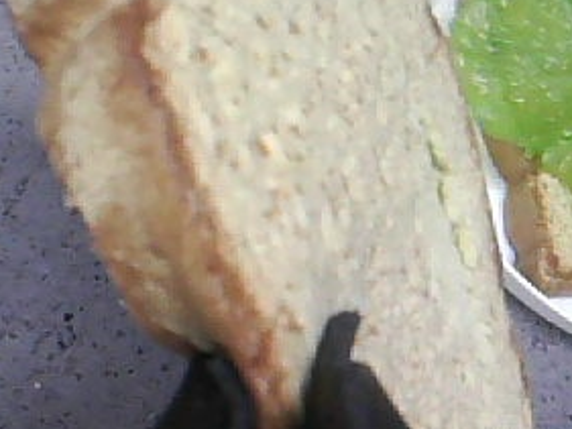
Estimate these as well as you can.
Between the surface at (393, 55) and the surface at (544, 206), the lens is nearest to the surface at (393, 55).
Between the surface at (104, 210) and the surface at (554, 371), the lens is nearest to the surface at (104, 210).
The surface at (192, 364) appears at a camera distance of 11.2 cm.
